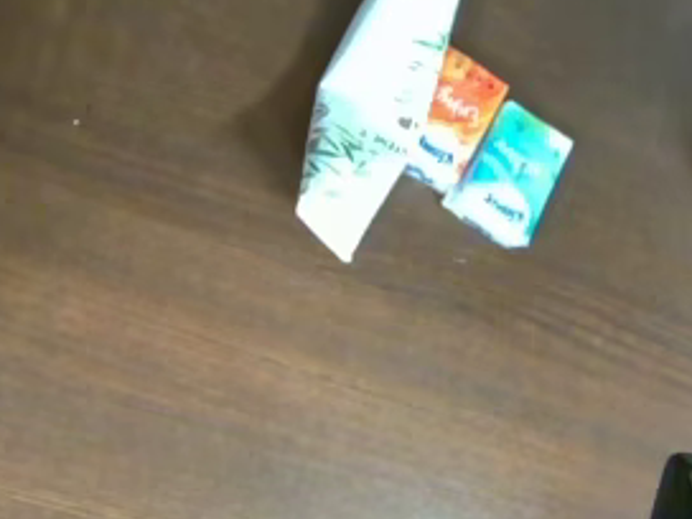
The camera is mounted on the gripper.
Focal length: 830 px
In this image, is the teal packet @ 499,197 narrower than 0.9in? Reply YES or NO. NO.
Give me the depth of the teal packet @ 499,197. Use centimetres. 48.8
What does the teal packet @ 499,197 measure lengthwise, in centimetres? 7.7
